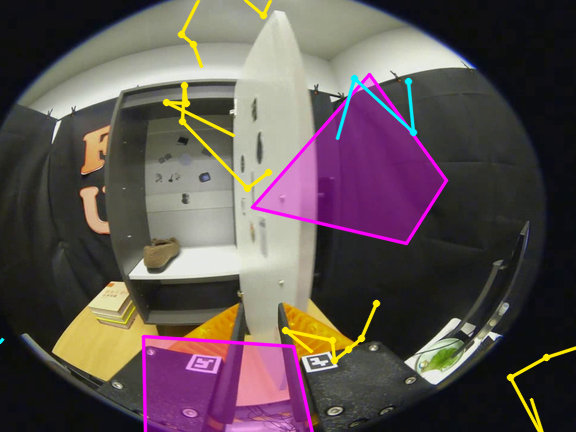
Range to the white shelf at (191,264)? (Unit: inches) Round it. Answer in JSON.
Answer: {"answer_in": 19}
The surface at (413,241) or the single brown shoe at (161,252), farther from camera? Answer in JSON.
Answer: {"answer": "surface at (413,241)"}
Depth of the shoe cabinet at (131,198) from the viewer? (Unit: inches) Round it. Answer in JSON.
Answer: {"answer_in": 18}
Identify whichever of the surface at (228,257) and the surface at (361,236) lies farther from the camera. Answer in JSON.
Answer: {"answer": "surface at (361,236)"}
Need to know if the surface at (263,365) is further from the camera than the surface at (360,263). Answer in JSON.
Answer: {"answer": false}
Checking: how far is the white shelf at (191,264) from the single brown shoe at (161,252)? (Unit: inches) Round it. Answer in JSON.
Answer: {"answer_in": 4}
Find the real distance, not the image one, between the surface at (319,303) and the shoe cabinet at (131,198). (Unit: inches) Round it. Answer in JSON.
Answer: {"answer_in": 44}
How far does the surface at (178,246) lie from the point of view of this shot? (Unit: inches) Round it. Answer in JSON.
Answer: {"answer_in": 22}
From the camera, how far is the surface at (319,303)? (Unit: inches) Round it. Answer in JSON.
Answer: {"answer_in": 42}
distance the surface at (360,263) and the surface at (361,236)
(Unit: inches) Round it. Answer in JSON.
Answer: {"answer_in": 7}
